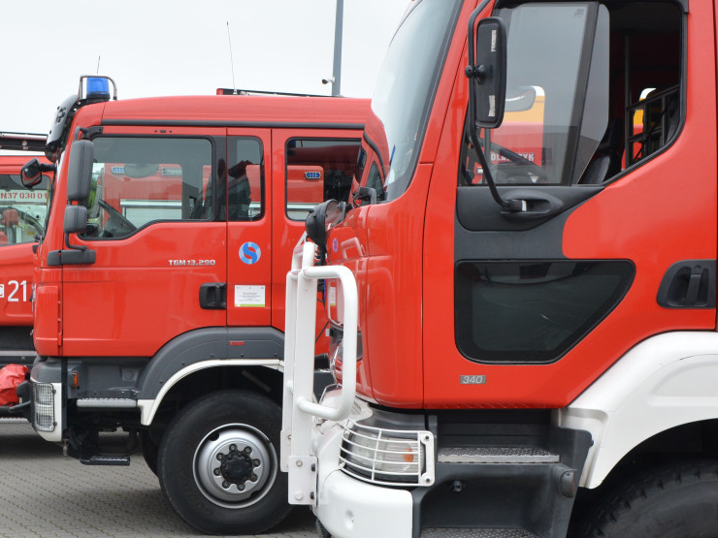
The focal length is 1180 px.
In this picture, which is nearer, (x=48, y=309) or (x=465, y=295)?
(x=465, y=295)

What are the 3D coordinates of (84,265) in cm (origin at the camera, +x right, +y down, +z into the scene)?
(-178, -3, 759)

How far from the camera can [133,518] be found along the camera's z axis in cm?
821

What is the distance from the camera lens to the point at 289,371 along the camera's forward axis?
4.92 metres

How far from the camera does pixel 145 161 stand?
7717 millimetres

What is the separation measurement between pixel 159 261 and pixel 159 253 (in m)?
0.05

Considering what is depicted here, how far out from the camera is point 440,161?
4.10 meters

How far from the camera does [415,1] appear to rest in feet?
15.6

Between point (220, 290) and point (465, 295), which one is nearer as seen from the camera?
point (465, 295)

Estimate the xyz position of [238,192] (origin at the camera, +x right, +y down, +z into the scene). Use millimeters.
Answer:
(-792, -504, 7745)

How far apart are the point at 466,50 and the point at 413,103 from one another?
272 mm

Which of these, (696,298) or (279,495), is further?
(279,495)

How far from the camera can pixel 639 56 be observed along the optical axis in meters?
4.27

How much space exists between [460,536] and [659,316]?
0.99m

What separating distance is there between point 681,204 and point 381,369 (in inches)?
45.0

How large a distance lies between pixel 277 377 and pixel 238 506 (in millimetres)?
864

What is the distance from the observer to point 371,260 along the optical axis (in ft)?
14.1

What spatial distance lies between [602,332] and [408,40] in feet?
4.48

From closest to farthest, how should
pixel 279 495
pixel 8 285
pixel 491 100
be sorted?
1. pixel 491 100
2. pixel 279 495
3. pixel 8 285

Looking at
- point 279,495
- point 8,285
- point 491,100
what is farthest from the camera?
point 8,285

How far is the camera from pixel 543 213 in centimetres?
407

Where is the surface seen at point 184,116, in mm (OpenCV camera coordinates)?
(-1149, -1008, 7773)

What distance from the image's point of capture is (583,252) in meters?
4.08
